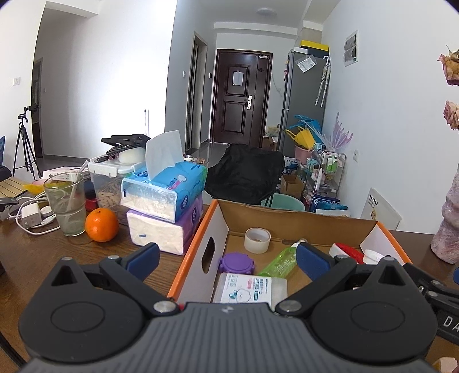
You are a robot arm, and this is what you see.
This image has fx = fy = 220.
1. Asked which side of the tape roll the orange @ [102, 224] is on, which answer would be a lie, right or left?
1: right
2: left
1: right
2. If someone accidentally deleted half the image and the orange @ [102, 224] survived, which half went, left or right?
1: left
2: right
2: right
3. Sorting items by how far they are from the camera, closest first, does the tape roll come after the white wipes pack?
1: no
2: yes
2: yes
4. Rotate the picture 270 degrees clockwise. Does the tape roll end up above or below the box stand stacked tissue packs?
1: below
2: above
2: above
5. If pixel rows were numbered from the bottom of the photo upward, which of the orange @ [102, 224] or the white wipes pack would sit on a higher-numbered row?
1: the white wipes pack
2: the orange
2: the orange
